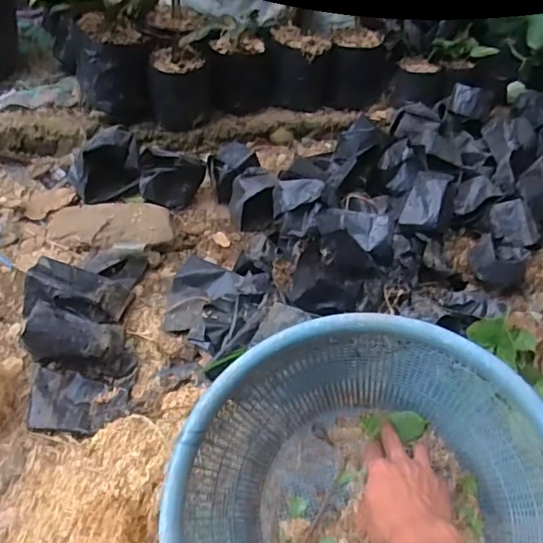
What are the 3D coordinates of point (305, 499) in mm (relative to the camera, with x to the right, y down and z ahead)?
(41, 272, 642)

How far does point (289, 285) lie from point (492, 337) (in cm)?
31.3

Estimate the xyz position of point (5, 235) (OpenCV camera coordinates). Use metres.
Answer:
(-0.536, -0.073, 1.086)

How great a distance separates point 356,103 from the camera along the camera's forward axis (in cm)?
147.3

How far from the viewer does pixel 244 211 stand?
3.727 feet

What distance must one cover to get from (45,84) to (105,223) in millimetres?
550

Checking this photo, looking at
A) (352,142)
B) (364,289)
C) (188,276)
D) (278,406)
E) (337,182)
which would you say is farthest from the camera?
(352,142)

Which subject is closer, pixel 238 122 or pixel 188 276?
pixel 188 276

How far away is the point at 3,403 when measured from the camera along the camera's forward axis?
74.0 centimetres

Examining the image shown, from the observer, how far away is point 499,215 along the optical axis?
117.0 cm

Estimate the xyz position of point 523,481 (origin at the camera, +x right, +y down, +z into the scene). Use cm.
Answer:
(25.0, 20.7, 53.3)

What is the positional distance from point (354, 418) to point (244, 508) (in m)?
0.17

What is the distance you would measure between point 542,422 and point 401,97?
1148mm

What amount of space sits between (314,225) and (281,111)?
0.51 m

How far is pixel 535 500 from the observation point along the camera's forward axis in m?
0.52

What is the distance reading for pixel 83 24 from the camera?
127.8 centimetres

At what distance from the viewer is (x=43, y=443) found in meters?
0.74

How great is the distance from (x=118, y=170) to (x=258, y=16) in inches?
23.05

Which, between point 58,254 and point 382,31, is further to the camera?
point 382,31

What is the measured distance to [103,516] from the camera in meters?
0.62

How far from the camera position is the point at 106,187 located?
1.20 metres

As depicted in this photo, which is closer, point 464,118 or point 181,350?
point 181,350

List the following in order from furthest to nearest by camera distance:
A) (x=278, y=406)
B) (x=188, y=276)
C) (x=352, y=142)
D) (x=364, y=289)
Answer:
(x=352, y=142) → (x=188, y=276) → (x=364, y=289) → (x=278, y=406)
